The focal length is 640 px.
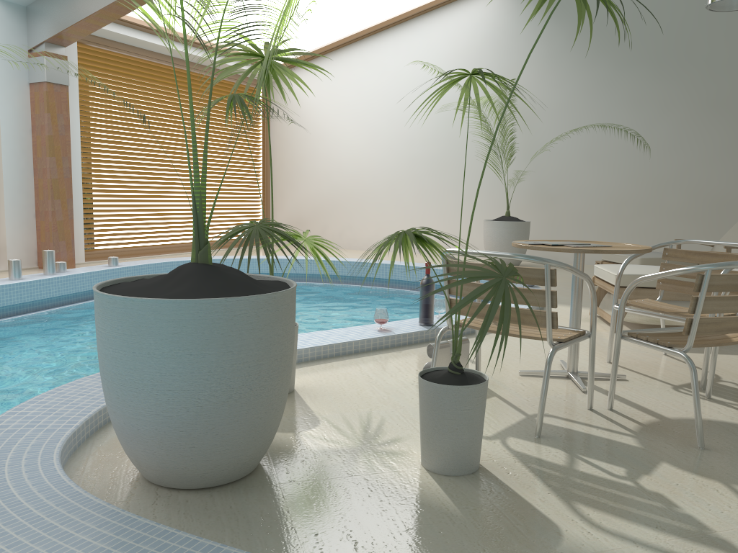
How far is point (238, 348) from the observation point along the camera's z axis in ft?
6.30

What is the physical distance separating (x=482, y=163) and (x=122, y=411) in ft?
29.0

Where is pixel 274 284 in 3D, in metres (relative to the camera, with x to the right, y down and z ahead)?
(-0.34, 0.03, 2.29)

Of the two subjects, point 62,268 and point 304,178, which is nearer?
point 62,268

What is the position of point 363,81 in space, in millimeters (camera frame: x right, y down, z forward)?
(-93, -3357, 10966)

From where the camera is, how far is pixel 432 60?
1035 cm

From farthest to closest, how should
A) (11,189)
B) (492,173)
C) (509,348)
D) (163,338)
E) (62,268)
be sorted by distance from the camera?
1. (492,173)
2. (11,189)
3. (62,268)
4. (509,348)
5. (163,338)

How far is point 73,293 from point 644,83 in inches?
310

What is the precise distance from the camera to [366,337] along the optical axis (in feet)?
13.0

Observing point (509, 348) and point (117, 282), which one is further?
point (509, 348)

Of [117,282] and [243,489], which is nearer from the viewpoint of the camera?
[243,489]

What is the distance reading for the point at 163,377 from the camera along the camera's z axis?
188 centimetres

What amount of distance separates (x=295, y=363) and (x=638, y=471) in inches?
62.0

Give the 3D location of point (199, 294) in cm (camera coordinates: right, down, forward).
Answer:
(-52, 6, 196)

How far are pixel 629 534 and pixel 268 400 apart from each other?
1143mm

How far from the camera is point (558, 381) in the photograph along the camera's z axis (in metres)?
3.36

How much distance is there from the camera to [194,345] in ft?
6.12

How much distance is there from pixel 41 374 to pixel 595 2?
8.60 meters

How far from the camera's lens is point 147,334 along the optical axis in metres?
1.86

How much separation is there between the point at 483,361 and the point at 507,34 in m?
7.47

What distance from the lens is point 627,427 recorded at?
270 cm

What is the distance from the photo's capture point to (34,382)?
4.03 metres

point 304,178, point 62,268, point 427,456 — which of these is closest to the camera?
point 427,456
